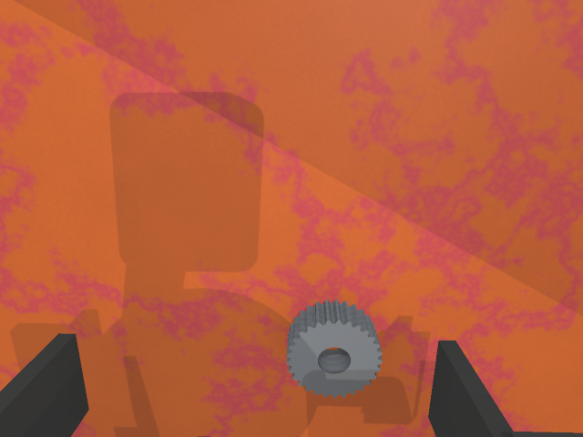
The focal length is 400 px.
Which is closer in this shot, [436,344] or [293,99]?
[293,99]

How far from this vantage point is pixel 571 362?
12.1 cm

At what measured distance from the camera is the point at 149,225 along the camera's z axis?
0.360 ft

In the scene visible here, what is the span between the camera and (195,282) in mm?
116

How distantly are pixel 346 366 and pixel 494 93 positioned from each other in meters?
0.08

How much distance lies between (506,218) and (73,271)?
123 millimetres

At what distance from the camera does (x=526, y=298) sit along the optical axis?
4.47 inches

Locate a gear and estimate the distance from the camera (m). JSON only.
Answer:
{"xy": [337, 362], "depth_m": 0.116}

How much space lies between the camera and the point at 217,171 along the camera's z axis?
0.340ft

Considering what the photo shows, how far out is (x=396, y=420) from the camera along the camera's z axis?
13.1 centimetres

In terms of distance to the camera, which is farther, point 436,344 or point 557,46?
point 436,344

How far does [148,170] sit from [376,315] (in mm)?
76

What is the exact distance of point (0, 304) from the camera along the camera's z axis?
0.395ft

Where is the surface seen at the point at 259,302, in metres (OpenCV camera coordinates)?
(-0.010, 0.025, 0.117)

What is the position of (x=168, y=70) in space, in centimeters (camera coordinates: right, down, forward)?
(-3.0, -3.6, 9.5)

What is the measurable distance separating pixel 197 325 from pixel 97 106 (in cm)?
6.7

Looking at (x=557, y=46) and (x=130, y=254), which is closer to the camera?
(x=557, y=46)

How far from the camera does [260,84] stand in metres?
0.10
